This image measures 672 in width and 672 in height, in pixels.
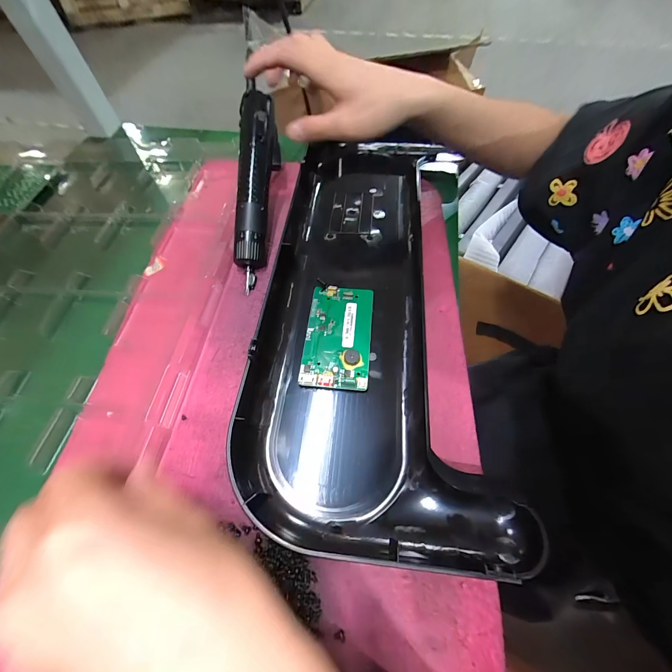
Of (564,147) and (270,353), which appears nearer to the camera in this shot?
(270,353)

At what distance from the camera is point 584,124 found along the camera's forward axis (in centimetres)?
29.5

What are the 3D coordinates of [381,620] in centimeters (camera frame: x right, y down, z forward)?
(2.9, 18.0, 19.2)

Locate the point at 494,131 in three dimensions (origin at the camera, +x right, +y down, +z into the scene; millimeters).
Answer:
(167, -217, 325)

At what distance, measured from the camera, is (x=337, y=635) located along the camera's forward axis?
18.8 cm

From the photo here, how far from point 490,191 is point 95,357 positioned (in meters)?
0.91

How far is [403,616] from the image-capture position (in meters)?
0.19

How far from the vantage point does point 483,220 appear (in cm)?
78.7

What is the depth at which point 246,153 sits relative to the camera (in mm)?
335

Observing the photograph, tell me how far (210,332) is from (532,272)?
69.8 cm

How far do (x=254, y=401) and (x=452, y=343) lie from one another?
18.7cm

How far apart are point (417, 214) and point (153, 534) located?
37.6cm

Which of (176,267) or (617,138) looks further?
(176,267)

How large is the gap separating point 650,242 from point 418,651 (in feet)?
1.08

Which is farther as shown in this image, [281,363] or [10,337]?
[10,337]

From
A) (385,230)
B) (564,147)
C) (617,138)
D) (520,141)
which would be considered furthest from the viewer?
(385,230)

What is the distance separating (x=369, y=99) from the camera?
27.5 centimetres

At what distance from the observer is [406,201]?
14.57 inches

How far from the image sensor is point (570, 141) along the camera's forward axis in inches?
11.99

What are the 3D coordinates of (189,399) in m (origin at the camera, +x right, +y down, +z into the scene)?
(-0.129, 0.055, 0.270)

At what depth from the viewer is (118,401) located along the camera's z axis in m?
0.28

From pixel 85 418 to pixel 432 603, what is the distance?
0.998 ft

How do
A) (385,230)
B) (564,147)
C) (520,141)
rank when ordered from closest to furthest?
(564,147) → (520,141) → (385,230)
